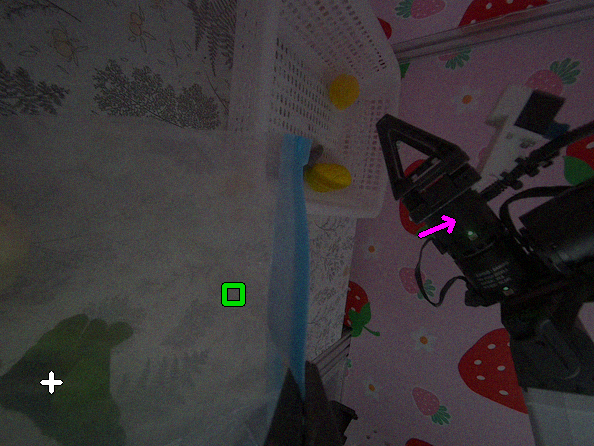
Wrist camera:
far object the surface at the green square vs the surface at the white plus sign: the surface at the green square
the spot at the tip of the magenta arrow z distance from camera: 0.24 meters
